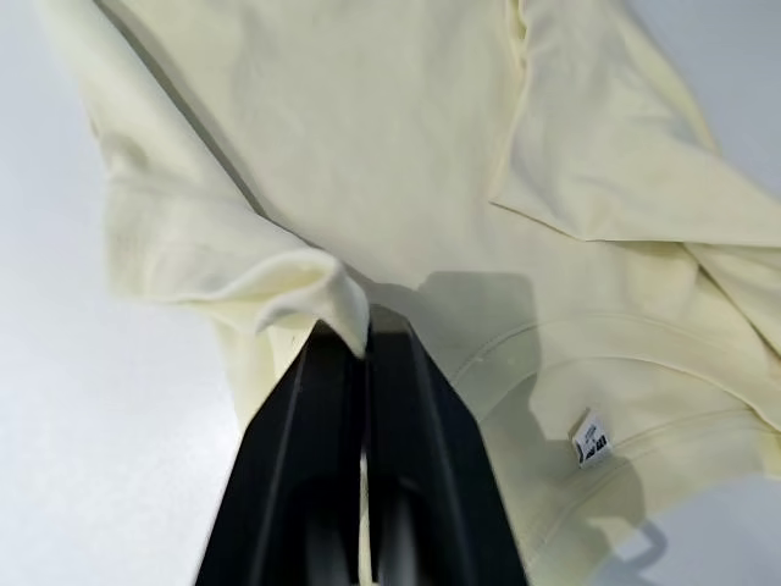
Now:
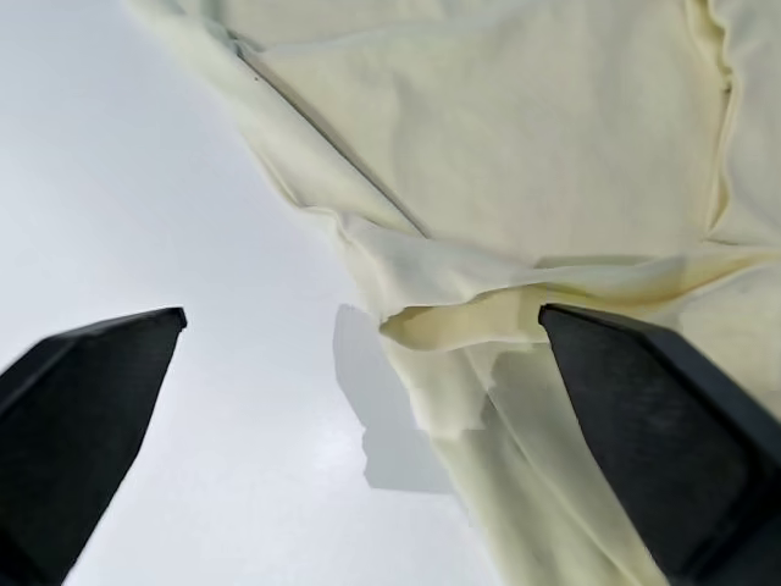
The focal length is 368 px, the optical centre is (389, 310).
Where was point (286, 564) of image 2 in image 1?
[55, 483]
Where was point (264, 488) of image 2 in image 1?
[38, 406]
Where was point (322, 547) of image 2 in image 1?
[99, 465]
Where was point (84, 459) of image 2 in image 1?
on the gripper
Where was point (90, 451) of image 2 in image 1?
on the gripper
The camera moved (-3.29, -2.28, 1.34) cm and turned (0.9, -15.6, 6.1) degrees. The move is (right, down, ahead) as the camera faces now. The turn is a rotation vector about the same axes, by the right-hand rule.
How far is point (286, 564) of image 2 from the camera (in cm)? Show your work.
Same point in image 1: (55, 483)
Lens distortion: small
Without the rotation = (55, 483) rotated by (-0.9, 15.6, -6.1) degrees = (219, 485)
Disparity in y = 485 − 564 = -79 px
Pixels from centre = 485 − 310 = 175 px
Depth = (focal length × move down − pixels from centre × move ahead) ÷ disparity = (368 × (-2.28) − 175 × 1.34) ÷ (-79) = (-839.04 − 234.5) ÷ (-79) = -1073.54 ÷ (-79) = 13.6 cm
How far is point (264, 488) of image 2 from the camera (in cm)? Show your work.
Same point in image 1: (38, 406)
Lens distortion: small
Without the rotation = (38, 406) rotated by (-0.9, 15.6, -6.1) degrees = (201, 420)
Disparity in y = 420 − 488 = -68 px
Pixels from centre = 420 − 310 = 110 px
Depth = (focal length × move down − pixels from centre × move ahead) ÷ disparity = (368 × (-2.28) − 110 × 1.34) ÷ (-68) = (-839.04 − 147.4) ÷ (-68) = -986.44 ÷ (-68) = 14.5 cm
